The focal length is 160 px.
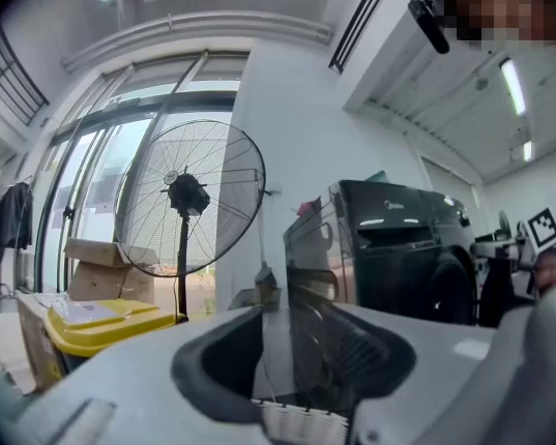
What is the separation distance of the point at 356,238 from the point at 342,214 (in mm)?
46

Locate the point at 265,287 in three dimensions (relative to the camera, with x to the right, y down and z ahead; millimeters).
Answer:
(-61, 309, 708)

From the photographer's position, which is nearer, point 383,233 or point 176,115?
point 383,233

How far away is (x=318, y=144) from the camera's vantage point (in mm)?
1250

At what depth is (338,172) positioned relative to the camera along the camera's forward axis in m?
1.20

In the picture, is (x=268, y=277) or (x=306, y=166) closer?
(x=268, y=277)

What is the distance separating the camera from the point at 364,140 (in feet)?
4.65

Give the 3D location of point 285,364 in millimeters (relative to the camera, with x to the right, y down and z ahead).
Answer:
(26, 666, 570)

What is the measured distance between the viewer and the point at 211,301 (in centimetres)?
107.1

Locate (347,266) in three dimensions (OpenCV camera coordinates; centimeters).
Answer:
(10.7, 6.8, 22.2)

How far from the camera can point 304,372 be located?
1.279ft

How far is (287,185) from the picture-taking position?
107.9 cm

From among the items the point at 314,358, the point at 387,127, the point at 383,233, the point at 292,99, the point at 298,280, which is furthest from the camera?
the point at 387,127

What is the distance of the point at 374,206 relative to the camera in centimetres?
23.9

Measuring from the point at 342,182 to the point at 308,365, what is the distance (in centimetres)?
52.3

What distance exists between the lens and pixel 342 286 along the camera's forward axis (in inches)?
9.15

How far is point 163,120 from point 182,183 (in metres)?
1.59

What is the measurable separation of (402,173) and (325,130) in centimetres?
99.0

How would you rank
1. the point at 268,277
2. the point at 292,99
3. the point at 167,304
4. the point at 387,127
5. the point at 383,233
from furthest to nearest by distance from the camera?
the point at 387,127, the point at 292,99, the point at 167,304, the point at 268,277, the point at 383,233

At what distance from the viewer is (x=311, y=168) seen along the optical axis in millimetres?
1160

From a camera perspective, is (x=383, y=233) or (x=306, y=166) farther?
(x=306, y=166)

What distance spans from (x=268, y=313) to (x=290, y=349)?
8.31 inches

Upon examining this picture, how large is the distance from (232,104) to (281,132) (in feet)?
3.20
